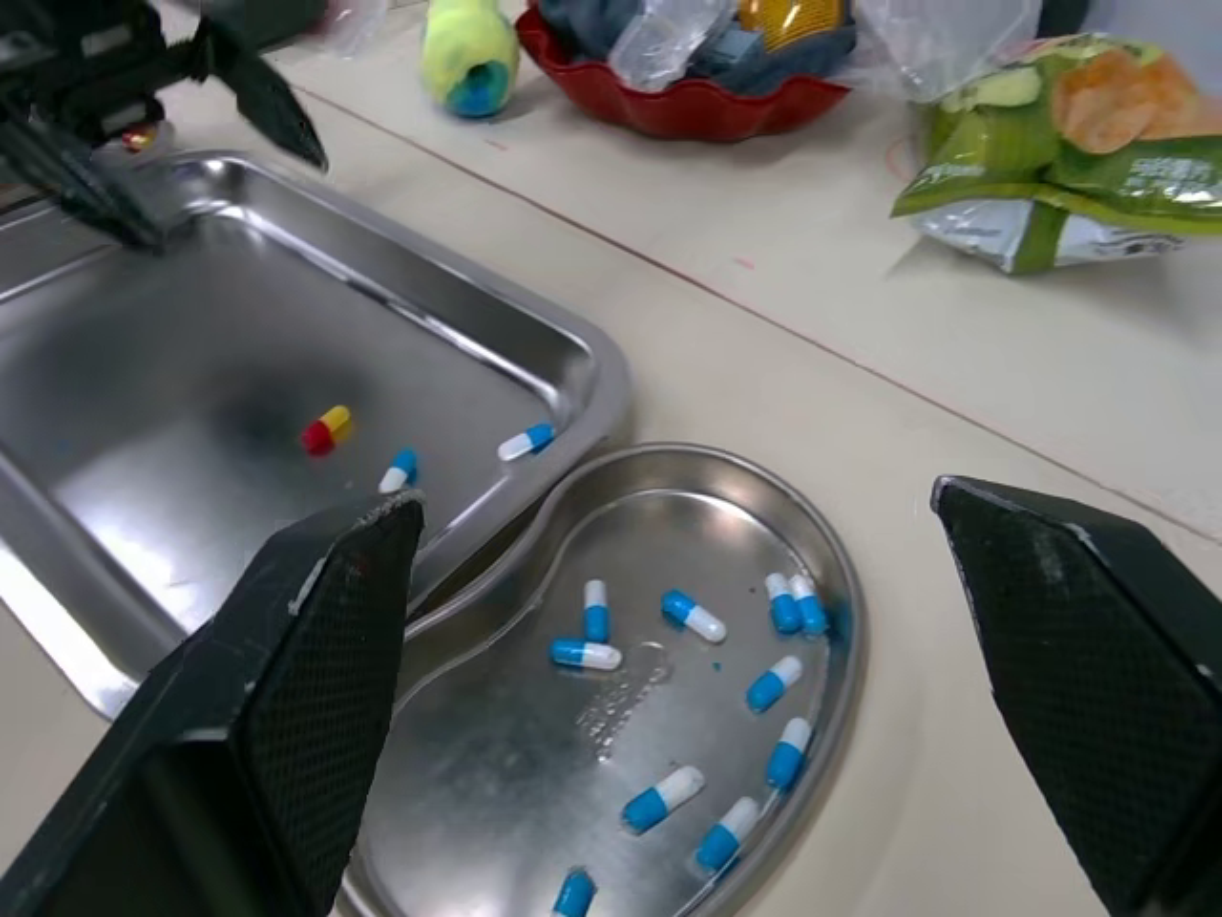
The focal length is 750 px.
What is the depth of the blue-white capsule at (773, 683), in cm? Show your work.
True size ≈ 2.1 cm
Edges: (748, 705), (799, 662)
Size in the image = sqrt((799 - 748)^2 + (705 - 662)^2) = 67 px
Depth = focal length * true size / size in the image = 750 * 2.1 / 67 = 23.5 cm
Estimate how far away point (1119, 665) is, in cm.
6.7
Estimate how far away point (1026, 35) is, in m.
0.370
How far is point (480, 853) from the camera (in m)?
0.192
